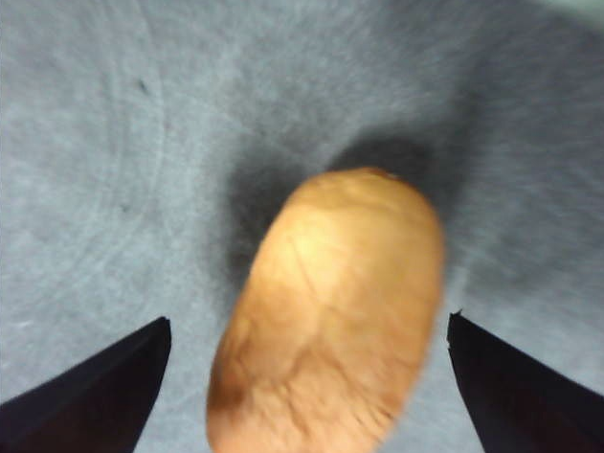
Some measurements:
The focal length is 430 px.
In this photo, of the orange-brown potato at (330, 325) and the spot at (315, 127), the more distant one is the spot at (315, 127).
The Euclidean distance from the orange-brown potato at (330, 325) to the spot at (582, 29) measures 11 cm.
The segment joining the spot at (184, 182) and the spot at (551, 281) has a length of 12 cm.
